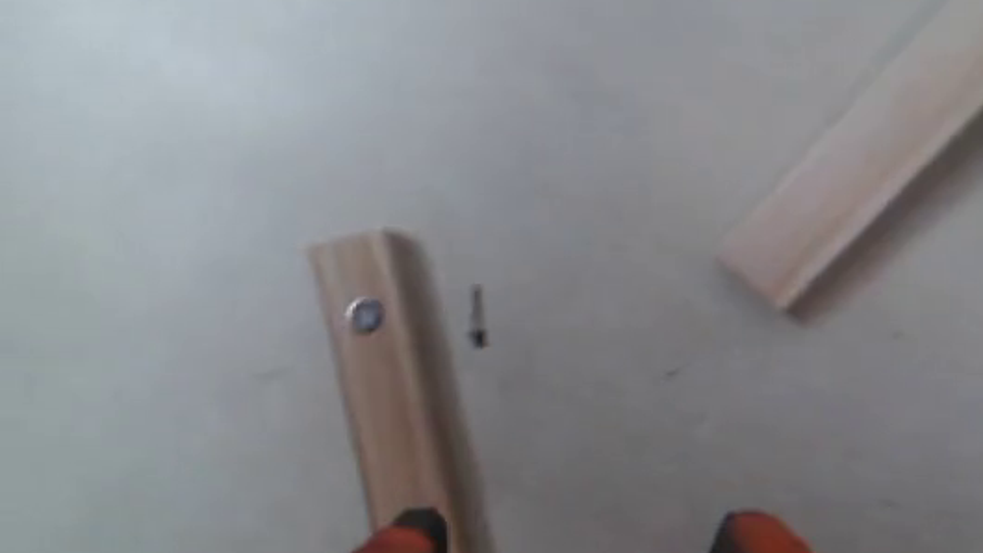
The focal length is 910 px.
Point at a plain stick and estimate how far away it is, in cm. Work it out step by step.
Pixel: (928, 114)
Edge pixels: (897, 53), (969, 124)
Apparent size = sqrt((969 - 897)**2 + (124 - 53)**2) = 101 px
Physical size ~ 1.9 cm
Depth = focal length * physical size / apparent size = 910 * 1.9 / 101 = 17.1 cm
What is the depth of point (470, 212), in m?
0.19
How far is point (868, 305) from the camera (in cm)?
17.7
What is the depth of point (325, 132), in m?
0.20
